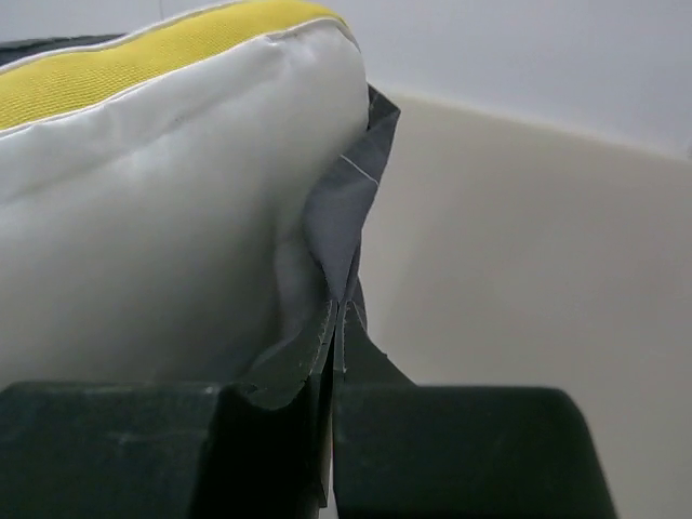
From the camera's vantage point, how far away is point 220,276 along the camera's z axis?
14.7 cm

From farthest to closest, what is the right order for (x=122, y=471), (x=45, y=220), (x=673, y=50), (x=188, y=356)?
(x=673, y=50) > (x=188, y=356) > (x=45, y=220) > (x=122, y=471)

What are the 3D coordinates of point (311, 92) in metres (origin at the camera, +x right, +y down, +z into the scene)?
(-0.013, -0.061, 0.162)

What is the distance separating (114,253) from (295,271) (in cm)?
6.0

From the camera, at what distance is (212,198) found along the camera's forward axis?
14.4 cm

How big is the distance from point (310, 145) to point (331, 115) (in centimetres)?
1.5

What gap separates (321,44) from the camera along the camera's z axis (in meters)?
0.166

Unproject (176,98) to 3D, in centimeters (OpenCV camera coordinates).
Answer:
(-5.6, -5.1, 14.1)

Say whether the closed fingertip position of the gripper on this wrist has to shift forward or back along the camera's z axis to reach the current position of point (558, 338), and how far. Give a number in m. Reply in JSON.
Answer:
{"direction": "forward", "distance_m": 0.245}

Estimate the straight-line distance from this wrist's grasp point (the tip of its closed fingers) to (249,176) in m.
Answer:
0.054

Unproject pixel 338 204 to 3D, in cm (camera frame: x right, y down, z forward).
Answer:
(-0.3, -1.8, 15.7)

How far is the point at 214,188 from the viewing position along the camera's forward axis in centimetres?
14.5

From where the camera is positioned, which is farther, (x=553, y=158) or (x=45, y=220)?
(x=553, y=158)

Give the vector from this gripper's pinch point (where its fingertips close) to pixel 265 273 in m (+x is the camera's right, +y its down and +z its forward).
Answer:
(-0.024, -0.012, 0.009)

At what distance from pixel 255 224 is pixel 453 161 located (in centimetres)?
37.7

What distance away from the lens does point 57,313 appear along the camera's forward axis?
0.412ft

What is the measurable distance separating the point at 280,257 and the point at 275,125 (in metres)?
0.048

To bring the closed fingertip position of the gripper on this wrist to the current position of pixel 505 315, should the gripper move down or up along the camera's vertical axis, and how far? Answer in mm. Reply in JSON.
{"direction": "down", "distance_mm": 39}

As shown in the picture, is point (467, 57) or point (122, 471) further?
point (467, 57)

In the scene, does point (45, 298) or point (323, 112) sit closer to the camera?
point (45, 298)

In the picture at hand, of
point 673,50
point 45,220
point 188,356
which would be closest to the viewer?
point 45,220

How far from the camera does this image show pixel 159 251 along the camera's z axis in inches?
5.43

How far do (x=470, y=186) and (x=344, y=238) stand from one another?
1.149 feet

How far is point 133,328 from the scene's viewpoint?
137 mm

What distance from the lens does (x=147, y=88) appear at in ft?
0.452

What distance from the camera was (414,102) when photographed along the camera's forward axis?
0.527 meters

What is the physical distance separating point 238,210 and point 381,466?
0.423ft
